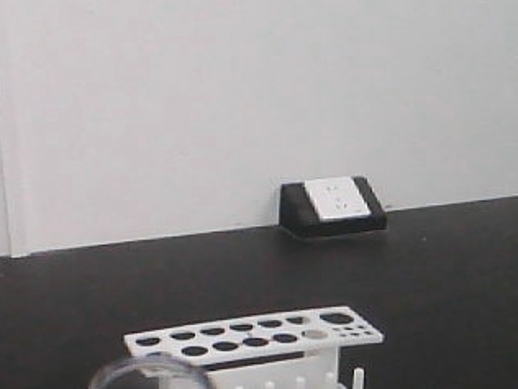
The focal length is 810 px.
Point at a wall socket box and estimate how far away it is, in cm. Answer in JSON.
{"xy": [336, 205], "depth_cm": 129.0}
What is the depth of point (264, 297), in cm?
104.8
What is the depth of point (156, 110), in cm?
122.5
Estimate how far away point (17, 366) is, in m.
0.883
